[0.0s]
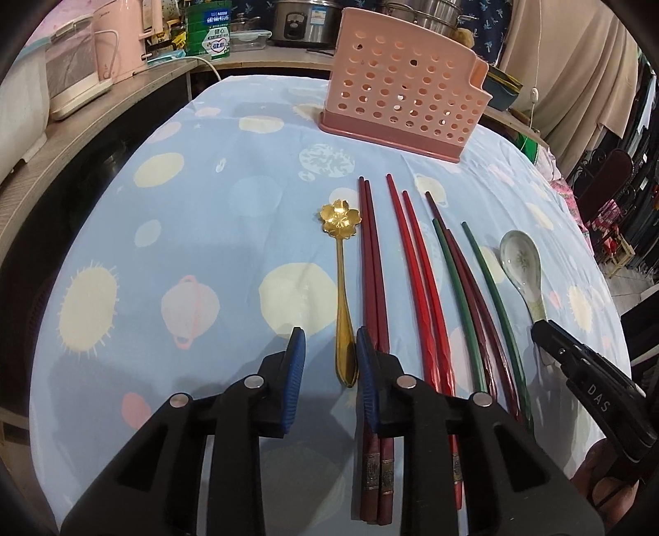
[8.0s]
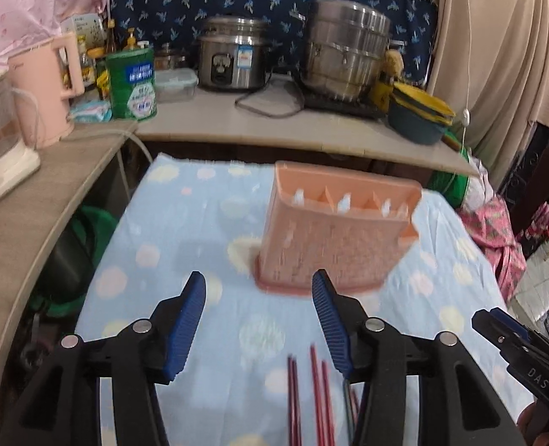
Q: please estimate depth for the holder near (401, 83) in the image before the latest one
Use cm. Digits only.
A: 19.5
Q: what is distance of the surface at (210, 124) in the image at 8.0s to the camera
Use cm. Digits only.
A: 58.0
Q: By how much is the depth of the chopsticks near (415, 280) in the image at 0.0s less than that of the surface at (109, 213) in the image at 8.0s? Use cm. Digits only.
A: 46.9
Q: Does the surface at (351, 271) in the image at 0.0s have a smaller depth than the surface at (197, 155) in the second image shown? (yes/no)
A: yes
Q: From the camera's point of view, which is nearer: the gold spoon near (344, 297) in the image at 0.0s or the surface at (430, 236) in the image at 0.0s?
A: gold spoon near (344, 297) in the image at 0.0s
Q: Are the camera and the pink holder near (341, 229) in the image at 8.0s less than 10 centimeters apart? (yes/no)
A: no
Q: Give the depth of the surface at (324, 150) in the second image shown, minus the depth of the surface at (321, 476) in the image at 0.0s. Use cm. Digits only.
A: 50.6
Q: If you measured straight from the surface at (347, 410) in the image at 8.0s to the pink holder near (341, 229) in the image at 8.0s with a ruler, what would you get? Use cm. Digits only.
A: 19.7
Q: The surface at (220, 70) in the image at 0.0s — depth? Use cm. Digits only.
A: 42.8
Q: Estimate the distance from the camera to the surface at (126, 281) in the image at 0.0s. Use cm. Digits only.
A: 12.1
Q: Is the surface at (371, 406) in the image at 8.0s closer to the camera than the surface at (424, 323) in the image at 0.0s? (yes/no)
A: yes
